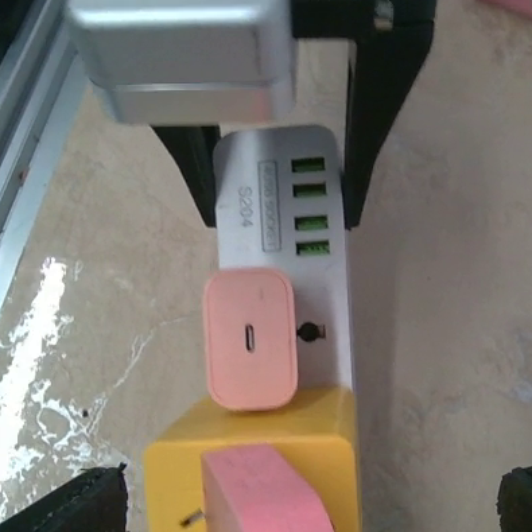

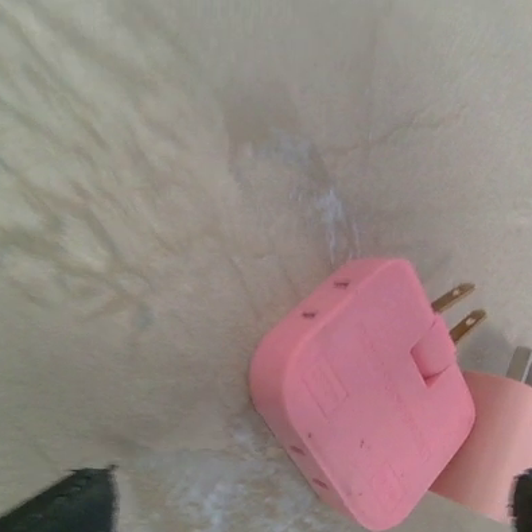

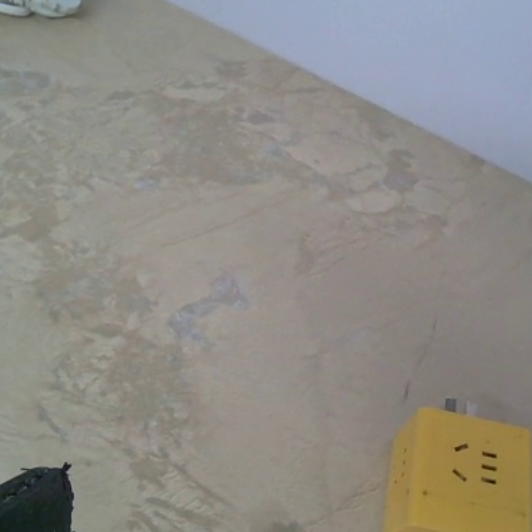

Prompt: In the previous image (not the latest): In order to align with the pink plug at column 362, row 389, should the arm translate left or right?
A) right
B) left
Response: A

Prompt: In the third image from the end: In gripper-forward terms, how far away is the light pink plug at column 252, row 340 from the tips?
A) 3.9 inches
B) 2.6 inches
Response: B

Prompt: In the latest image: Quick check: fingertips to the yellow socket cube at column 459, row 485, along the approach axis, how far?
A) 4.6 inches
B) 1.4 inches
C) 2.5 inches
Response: A

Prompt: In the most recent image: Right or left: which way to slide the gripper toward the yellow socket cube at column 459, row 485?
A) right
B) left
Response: A

